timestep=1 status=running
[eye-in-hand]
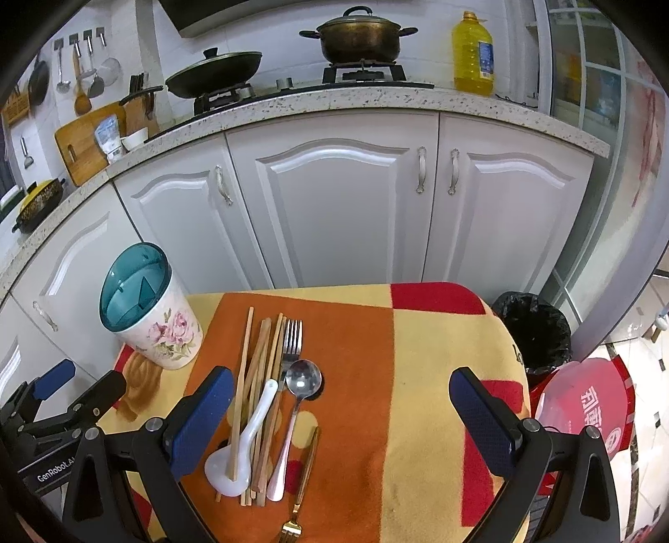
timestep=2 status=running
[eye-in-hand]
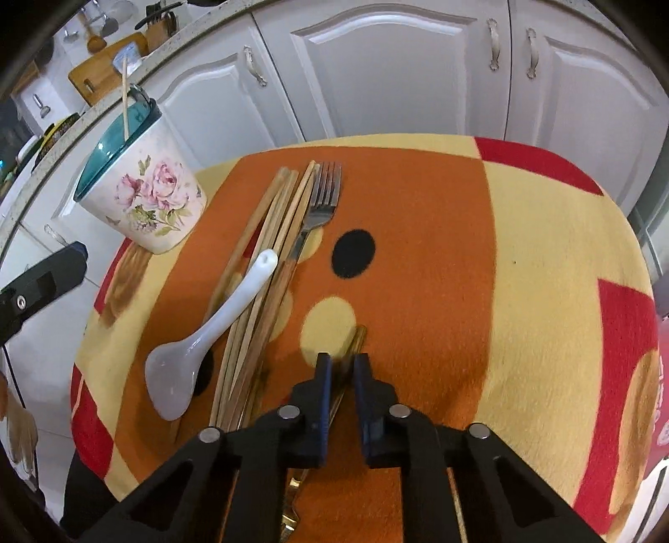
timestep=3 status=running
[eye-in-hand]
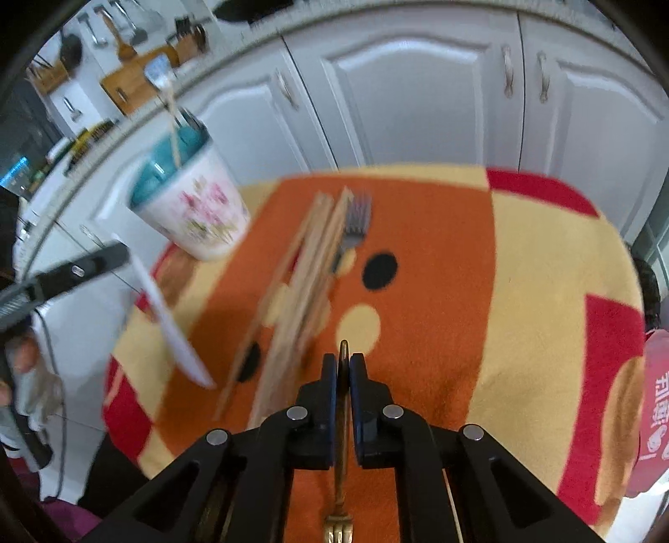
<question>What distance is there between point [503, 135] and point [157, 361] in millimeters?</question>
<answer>Best guess: 680 mm.</answer>
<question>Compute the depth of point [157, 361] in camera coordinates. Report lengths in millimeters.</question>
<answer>About 232 mm from the camera.</answer>
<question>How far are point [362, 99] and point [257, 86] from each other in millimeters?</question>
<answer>Around 251 mm, point to point.</answer>
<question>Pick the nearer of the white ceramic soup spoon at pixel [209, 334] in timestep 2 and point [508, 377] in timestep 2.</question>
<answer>That would be point [508, 377] in timestep 2.</answer>
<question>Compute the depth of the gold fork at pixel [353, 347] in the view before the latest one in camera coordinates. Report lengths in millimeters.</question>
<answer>Around 132 mm.</answer>
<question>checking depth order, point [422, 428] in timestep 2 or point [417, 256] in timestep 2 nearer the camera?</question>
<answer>That's point [422, 428] in timestep 2.</answer>
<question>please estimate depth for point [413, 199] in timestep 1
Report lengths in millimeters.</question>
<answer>Depth: 528 mm.</answer>
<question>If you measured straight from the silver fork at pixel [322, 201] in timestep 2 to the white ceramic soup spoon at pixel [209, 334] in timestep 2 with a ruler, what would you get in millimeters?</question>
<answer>It's about 125 mm.</answer>
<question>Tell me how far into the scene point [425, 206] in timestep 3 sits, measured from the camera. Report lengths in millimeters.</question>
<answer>Estimated at 220 mm.</answer>
